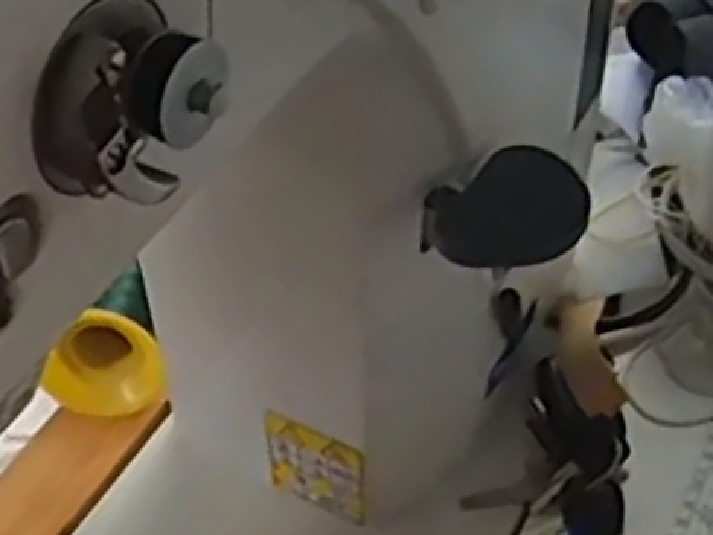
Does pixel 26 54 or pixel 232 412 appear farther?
pixel 232 412

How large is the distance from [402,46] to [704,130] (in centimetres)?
28.4

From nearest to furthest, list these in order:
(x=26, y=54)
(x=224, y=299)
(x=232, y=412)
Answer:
(x=26, y=54), (x=224, y=299), (x=232, y=412)

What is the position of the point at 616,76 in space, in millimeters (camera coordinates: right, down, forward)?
(158, -116, 725)

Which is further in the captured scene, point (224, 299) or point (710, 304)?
point (710, 304)

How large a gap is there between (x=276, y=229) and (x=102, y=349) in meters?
0.193

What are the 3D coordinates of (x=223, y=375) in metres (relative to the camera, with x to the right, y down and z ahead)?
(-0.058, 0.047, 0.537)

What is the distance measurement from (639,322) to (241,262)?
254 mm

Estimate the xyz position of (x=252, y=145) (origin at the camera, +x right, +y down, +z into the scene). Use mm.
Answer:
(-36, -42, 414)

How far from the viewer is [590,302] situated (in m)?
0.635

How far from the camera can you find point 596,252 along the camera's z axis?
65.1 centimetres

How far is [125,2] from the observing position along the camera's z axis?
0.230 m

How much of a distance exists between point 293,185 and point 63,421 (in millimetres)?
256

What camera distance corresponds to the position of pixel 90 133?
0.218 m

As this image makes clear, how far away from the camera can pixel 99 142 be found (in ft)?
0.719

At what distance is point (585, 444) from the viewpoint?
570 mm

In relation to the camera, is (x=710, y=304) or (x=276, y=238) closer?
(x=276, y=238)

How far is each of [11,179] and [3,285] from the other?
0.022 meters

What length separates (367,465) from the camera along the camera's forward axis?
523 millimetres

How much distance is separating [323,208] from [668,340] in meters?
0.264

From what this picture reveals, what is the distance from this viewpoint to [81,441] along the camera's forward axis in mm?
608

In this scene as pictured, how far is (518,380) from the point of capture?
23.92 inches

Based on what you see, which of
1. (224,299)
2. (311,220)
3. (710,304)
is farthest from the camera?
(710,304)
